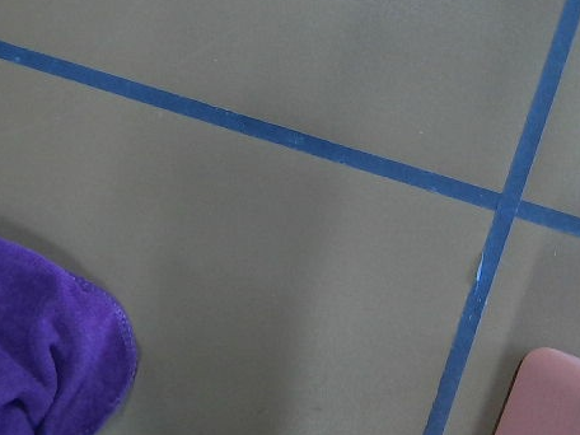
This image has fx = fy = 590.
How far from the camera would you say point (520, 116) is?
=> It's about 316 millimeters away.
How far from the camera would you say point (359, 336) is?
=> It's about 327 millimeters away.
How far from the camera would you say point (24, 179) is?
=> It's about 338 millimeters away.
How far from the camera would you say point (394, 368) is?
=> It's about 326 millimeters away.
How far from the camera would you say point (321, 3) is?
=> It's about 320 millimeters away.
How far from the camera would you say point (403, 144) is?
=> It's about 320 millimeters away.
